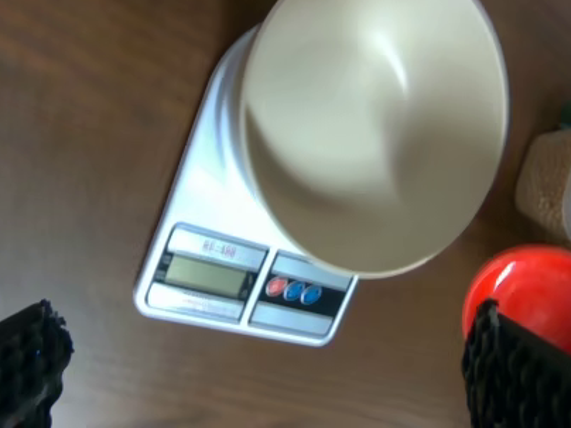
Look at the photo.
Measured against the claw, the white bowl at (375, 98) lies right.
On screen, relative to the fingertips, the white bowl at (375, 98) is higher.
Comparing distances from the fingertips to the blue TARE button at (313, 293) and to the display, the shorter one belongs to the display.
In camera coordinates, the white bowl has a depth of 303 mm.
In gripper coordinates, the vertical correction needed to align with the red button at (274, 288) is 137 mm down.
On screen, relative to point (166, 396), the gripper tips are higher.
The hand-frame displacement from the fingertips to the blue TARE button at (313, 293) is 31 mm to the right, 148 mm down and 187 mm forward.
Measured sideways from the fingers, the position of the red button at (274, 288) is 3 mm to the right.
